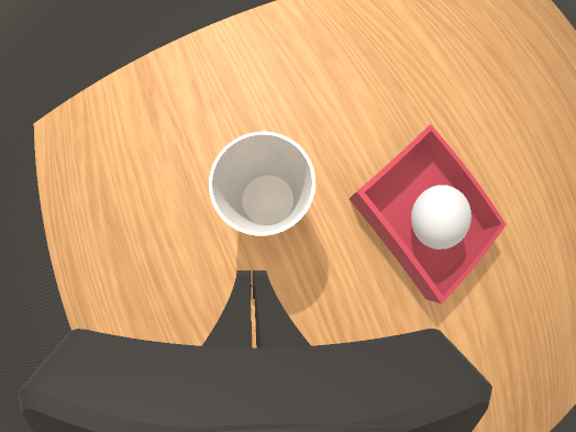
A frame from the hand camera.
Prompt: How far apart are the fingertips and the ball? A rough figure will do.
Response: 19 cm.

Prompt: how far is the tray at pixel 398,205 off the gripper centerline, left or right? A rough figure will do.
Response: 17 cm right.

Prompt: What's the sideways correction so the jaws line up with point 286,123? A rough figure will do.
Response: 5 cm right.

